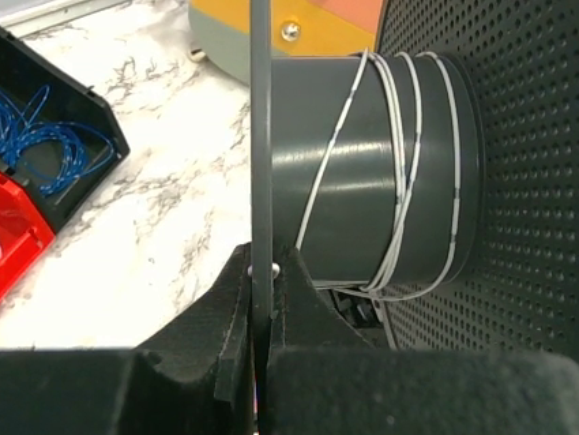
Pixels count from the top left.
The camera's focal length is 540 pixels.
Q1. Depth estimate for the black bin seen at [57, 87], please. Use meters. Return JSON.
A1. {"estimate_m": 0.512}

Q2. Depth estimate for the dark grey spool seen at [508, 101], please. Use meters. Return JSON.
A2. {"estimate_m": 0.139}

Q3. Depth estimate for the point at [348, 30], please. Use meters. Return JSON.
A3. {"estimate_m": 0.591}

